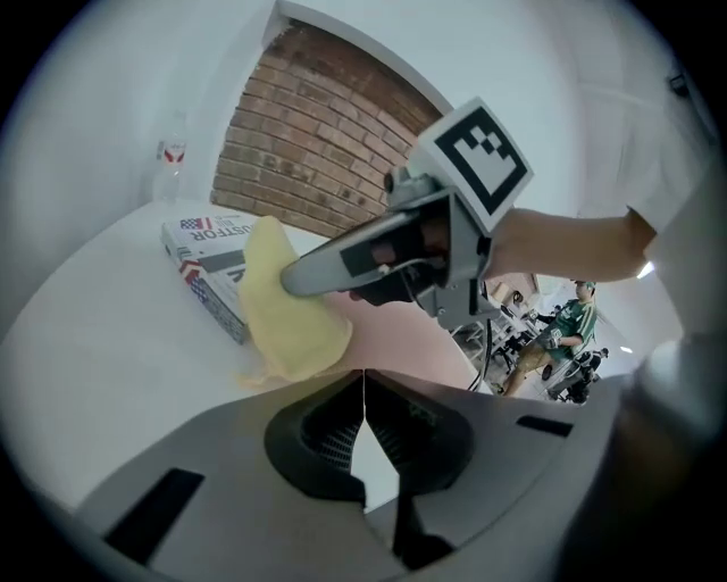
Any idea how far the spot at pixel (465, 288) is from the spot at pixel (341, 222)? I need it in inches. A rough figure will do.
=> Around 27in, point to point.
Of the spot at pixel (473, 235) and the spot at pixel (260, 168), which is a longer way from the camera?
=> Probably the spot at pixel (260, 168).
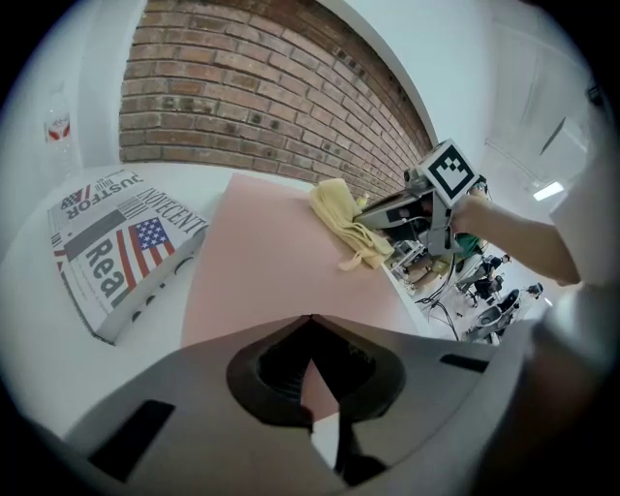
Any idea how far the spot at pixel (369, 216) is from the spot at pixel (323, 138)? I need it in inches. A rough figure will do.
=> Around 24in, point to point.
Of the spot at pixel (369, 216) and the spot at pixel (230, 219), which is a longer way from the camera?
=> Probably the spot at pixel (369, 216).
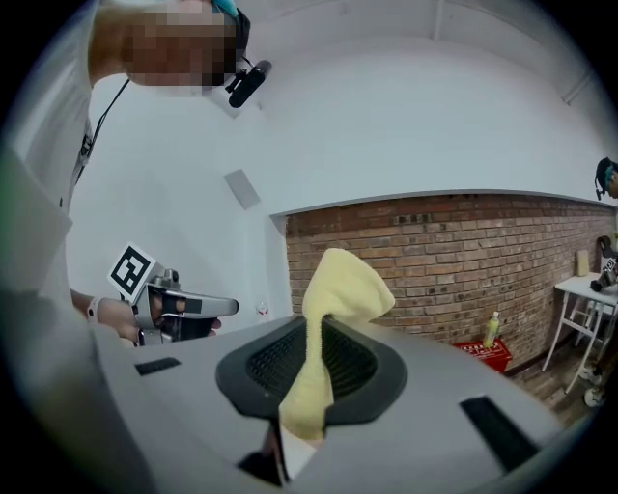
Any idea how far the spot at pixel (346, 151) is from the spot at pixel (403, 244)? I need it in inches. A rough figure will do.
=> Around 23in, point to point.
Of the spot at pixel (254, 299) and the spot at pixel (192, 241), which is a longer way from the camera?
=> Probably the spot at pixel (254, 299).
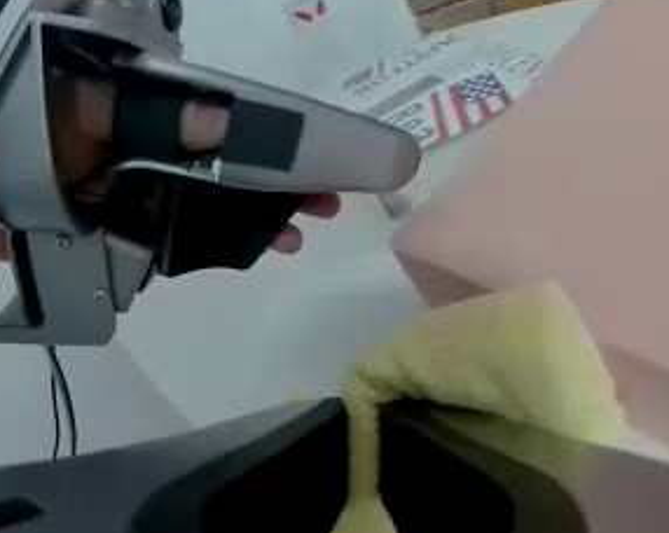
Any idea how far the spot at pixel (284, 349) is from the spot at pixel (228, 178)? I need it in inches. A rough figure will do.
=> Around 5in, point to point.
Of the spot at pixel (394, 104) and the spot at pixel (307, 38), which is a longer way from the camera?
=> Probably the spot at pixel (307, 38).
